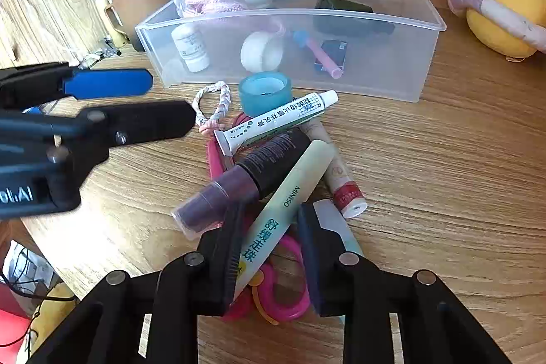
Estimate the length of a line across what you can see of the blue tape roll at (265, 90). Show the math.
True span ≈ 3.8 cm
Edges: (239, 98), (292, 87)
Apparent span = sqrt((292 - 239)^2 + (98 - 87)^2) = 54 px
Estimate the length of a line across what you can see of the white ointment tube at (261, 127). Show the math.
True span ≈ 8.6 cm
Edges: (219, 145), (338, 96)
Apparent span = sqrt((338 - 219)^2 + (145 - 96)^2) = 129 px
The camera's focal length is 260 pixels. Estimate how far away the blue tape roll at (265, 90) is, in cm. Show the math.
Distance from the camera = focal length * true span / apparent span = 260 * 3.8 / 54 = 18.3 cm
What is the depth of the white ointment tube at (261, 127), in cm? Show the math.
Distance from the camera = focal length * true span / apparent span = 260 * 8.6 / 129 = 17.3 cm
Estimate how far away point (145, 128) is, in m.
0.097
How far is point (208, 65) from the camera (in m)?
0.223
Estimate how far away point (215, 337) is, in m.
0.106
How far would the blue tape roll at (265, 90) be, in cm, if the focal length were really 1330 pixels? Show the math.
Distance from the camera = focal length * true span / apparent span = 1330 * 3.8 / 54 = 93.6 cm
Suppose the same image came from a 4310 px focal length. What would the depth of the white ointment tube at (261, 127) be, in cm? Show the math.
Distance from the camera = focal length * true span / apparent span = 4310 * 8.6 / 129 = 287.3 cm
